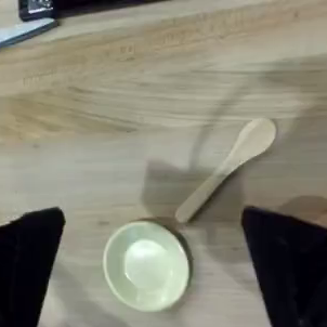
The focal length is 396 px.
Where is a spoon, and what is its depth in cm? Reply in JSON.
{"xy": [227, 169], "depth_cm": 32.5}
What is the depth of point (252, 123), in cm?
31.5
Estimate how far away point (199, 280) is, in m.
0.341
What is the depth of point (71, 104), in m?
0.370
